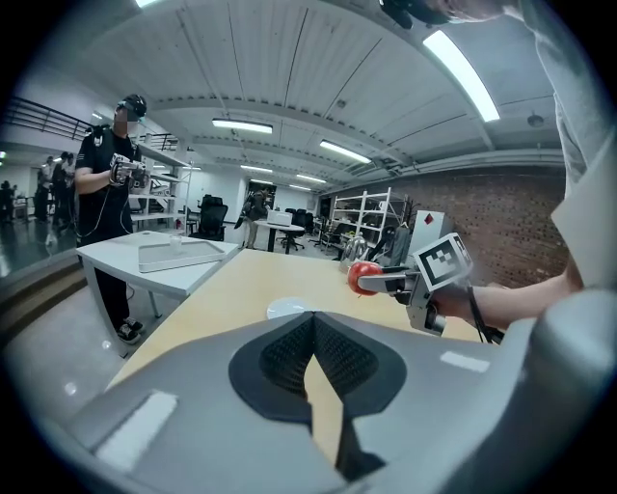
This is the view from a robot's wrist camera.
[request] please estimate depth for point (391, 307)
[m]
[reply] approx. 0.498 m
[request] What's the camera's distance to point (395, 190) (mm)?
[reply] approx. 3476 mm
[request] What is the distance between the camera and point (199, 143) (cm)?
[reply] approx. 312.8 cm
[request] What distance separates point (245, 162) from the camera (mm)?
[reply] approx. 4820 mm
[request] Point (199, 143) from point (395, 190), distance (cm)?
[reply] approx. 578.0 cm
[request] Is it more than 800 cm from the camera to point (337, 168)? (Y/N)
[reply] N
